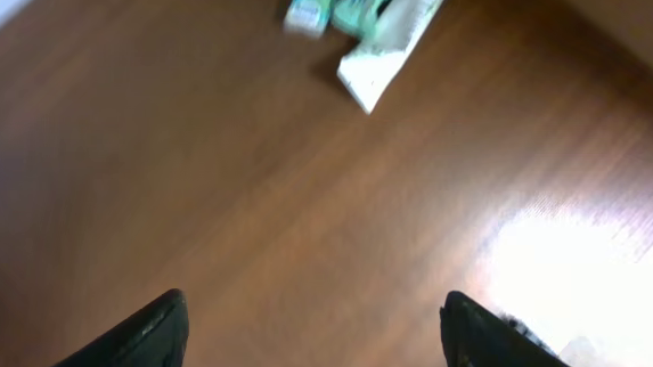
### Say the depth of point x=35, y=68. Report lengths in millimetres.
approximately 486 mm

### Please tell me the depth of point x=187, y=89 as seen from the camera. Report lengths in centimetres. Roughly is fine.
approximately 48 cm

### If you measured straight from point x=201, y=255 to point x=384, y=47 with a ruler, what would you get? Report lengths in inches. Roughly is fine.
approximately 13 in

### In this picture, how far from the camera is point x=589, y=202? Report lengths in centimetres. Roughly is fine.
approximately 46 cm

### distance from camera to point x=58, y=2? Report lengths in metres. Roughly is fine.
approximately 0.50 m

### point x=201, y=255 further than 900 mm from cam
nope

